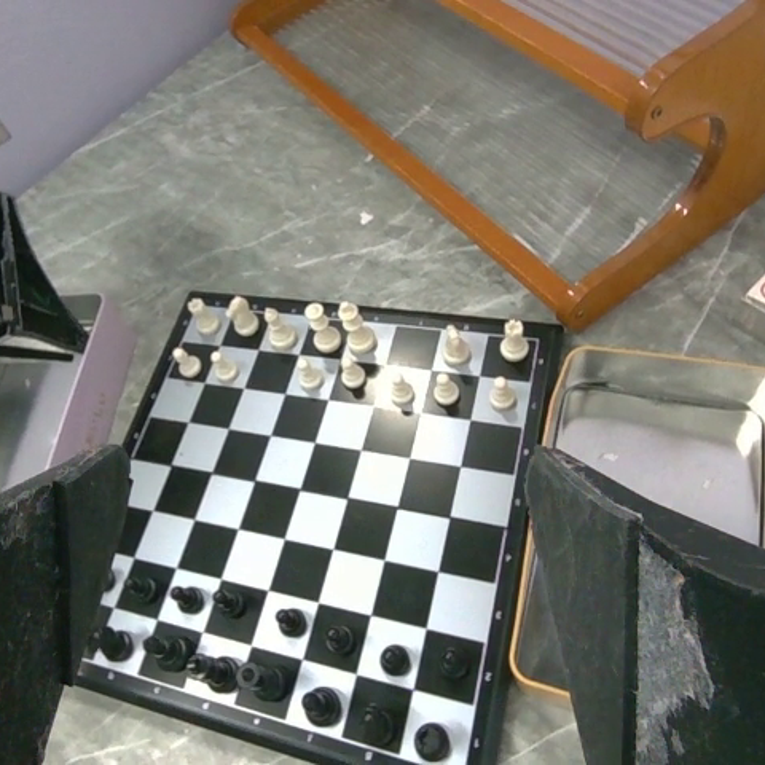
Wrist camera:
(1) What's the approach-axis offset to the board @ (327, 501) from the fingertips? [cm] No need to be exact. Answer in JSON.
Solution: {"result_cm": 13}
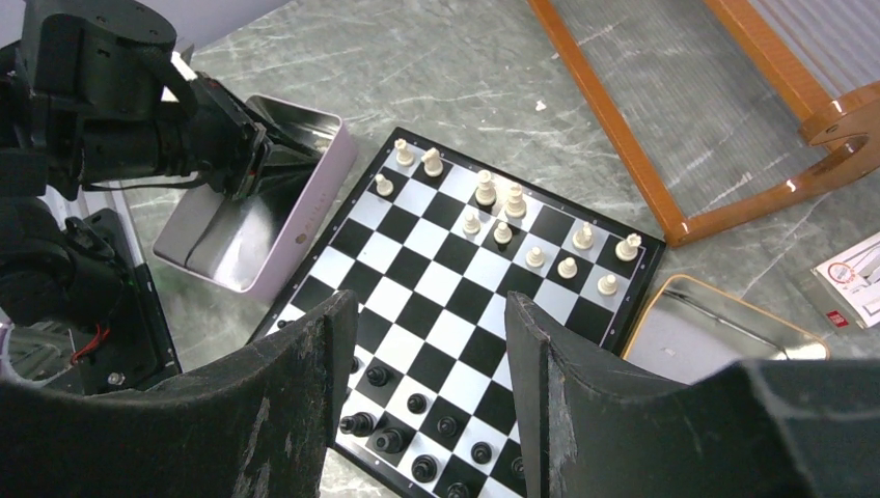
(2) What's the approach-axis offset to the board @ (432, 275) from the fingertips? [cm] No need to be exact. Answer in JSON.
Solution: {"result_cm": 16}
